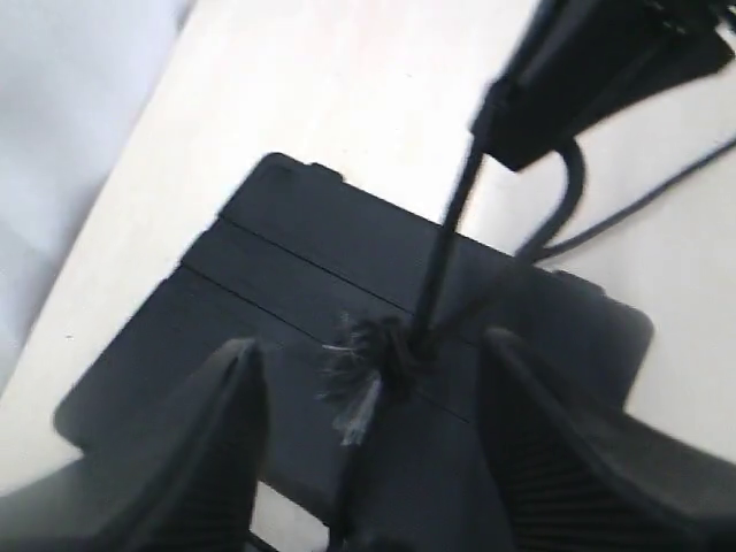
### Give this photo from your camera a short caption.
Frayed black cord above a dark case

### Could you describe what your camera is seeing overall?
A flat, dark case-like object with rounded corners and straight grooves lies on a pale surface. Above it is a black cord with a frayed knot, and another dark object is at the upper right. Blurry dark gripper fingers show at the bottom, and something whitish is at the upper left.

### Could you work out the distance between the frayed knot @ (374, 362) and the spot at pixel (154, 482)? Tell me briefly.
~9.2 inches

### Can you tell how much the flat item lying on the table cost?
No, I can't tell its price from this photo.

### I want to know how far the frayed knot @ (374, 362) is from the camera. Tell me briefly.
About 11.9 inches.

